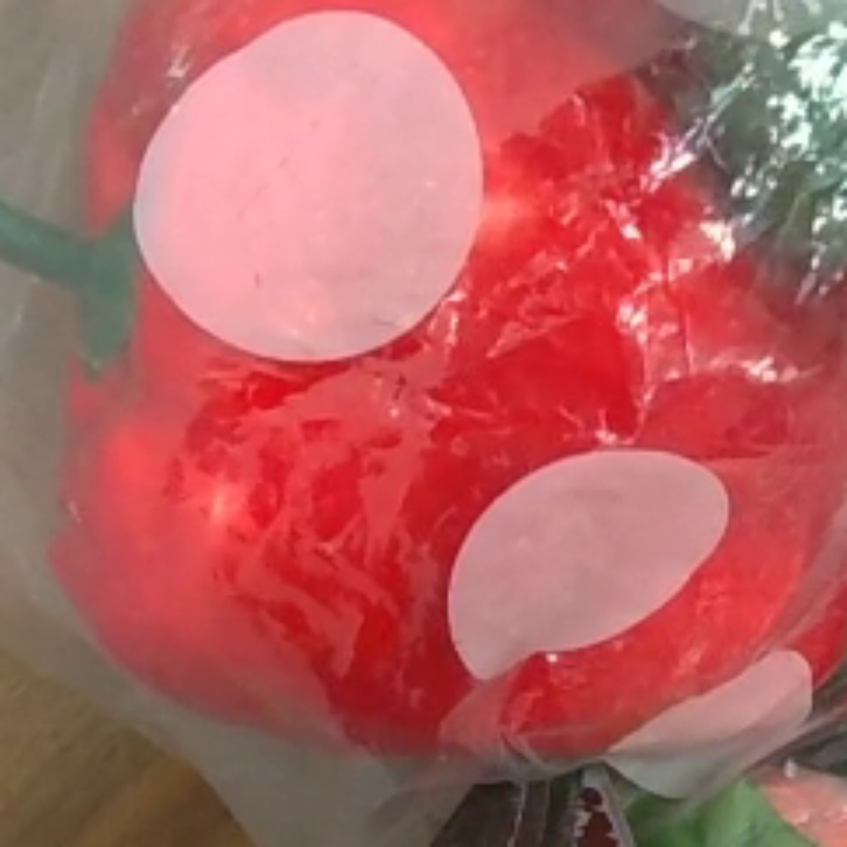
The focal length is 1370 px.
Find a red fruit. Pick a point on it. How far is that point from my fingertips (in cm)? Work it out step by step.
Where the fingertips would meet: pixel (552, 789), depth ≈ 14.8 cm
Red fruit: pixel (274, 516), depth ≈ 11.2 cm
Forward = object depth - fingertip depth = 11.2 - 14.8 = -3.6 cm
Right of the fingertips ≈ -2.1 cm
Down from the fingertips ≈ -2.8 cm
Total distance = sqrt(forward^2 + right^2 + down^2) = sqrt((-3.6)^2 + (-2.1)^2 + (-2.8)^2) = 5.0 cm
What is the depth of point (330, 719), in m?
0.121
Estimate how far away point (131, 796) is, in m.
0.175
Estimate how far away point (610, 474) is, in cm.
11.5
